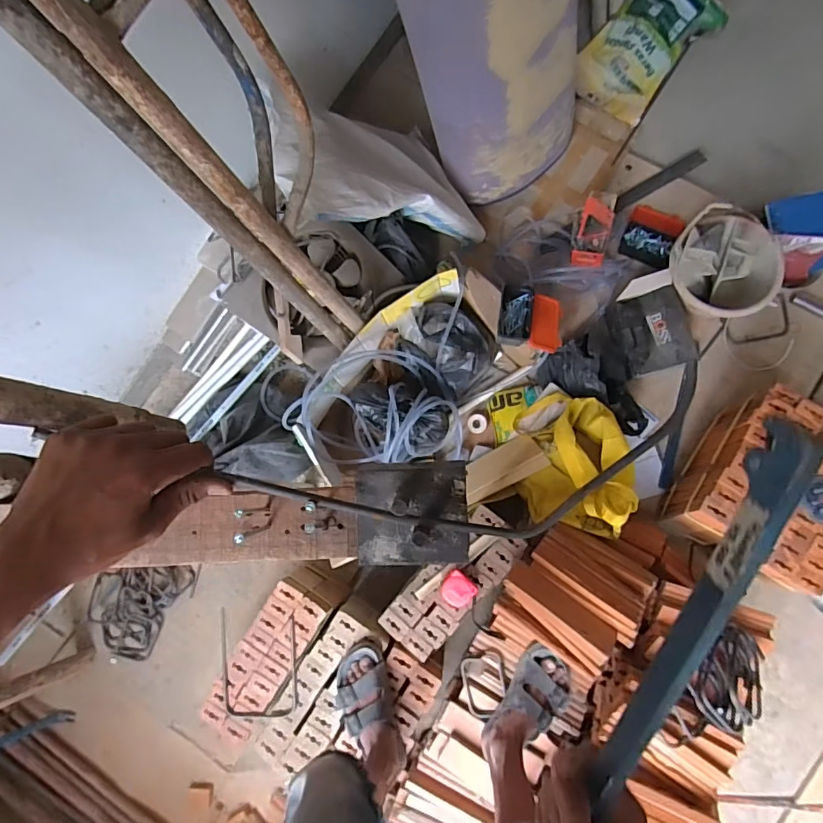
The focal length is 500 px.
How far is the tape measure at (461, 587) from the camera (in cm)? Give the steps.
Endpoints: (443, 579), (472, 602)
True size ≈ 7.9 cm
Apparent size = sqrt((472 - 443)^2 + (602 - 579)^2) = 37 px
Depth = focal length * true size / apparent size = 500 * 7.9 / 37 = 106.8 cm
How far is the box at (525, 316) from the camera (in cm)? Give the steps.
Endpoints: (529, 287), (529, 346)
True size ≈ 14.5 cm
Apparent size = 346 - 287 = 59 px
Depth = focal length * true size / apparent size = 500 * 14.5 / 59 = 122.9 cm
